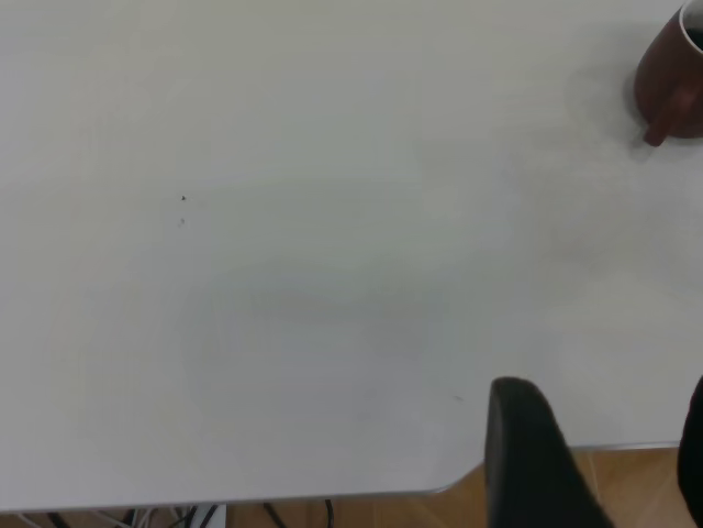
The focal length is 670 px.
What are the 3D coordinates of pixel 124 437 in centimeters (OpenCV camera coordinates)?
(-16.1, 11.4, 46.6)

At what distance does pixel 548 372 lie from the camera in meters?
0.491

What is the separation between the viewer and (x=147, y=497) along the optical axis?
45.1 centimetres

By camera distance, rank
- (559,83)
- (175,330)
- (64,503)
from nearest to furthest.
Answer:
(64,503) < (175,330) < (559,83)

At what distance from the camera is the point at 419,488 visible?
456 mm

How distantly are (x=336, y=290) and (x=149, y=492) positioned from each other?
0.625 feet

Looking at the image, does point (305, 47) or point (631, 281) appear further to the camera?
point (305, 47)

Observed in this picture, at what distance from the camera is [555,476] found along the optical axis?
8.9 centimetres

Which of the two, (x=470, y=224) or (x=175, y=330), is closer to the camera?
(x=175, y=330)

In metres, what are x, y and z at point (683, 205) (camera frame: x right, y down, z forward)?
(0.264, -0.054, 0.552)

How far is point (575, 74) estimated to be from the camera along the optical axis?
1.987 ft

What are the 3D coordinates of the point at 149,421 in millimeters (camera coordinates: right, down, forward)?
(-145, 104, 471)

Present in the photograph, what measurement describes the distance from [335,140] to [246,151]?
0.247 ft

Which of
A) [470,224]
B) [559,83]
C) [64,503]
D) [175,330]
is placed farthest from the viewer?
[559,83]

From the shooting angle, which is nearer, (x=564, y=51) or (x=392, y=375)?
(x=392, y=375)

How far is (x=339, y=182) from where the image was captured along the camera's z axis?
55.5cm

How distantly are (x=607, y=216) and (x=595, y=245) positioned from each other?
30 millimetres

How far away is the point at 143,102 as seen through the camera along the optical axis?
0.583m

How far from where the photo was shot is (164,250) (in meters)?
0.525

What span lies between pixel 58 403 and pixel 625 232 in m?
0.445

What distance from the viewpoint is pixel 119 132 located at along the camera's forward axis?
57.0cm

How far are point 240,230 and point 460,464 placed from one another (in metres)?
0.243

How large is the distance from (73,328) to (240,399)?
13.6 centimetres
